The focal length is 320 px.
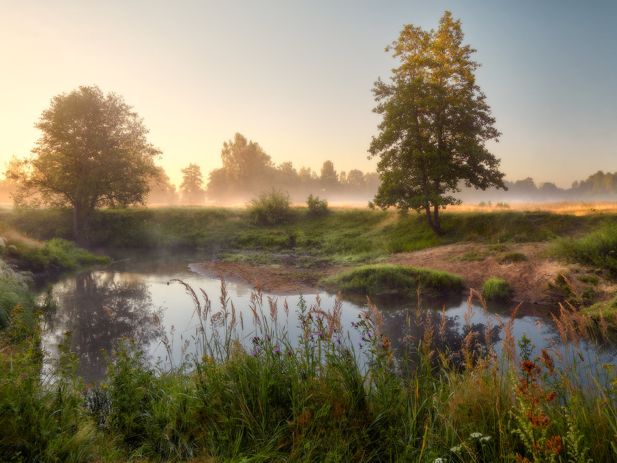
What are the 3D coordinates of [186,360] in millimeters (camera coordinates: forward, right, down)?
(5443, -2098, 2233)

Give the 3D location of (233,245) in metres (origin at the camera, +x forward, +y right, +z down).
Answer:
(27.57, -6.53, 1.20)

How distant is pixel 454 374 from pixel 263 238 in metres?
24.1

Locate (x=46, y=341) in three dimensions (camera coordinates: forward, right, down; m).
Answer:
(7.84, -6.52, 2.73)

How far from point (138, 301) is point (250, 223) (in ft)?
66.4

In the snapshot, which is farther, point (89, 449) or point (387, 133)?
point (387, 133)

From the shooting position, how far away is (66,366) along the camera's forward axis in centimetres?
441

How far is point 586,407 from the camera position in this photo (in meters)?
3.04

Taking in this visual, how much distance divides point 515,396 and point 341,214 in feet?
89.4

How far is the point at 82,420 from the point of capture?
3710 millimetres

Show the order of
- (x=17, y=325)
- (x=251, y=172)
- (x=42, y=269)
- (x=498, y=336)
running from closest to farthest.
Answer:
(x=17, y=325) < (x=498, y=336) < (x=42, y=269) < (x=251, y=172)

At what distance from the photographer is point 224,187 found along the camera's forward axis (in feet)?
234

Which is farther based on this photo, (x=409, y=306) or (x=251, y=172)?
(x=251, y=172)

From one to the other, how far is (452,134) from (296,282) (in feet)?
44.4

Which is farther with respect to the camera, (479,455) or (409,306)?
(409,306)

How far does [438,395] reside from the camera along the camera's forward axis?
371 centimetres

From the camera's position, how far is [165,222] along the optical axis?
31239 mm

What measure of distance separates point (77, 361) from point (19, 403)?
1035mm

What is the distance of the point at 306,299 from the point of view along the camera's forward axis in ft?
39.4

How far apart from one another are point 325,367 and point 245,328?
488 cm

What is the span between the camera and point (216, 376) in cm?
412

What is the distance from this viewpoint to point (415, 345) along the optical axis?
7.07 meters

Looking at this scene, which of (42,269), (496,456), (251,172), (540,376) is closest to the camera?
(496,456)
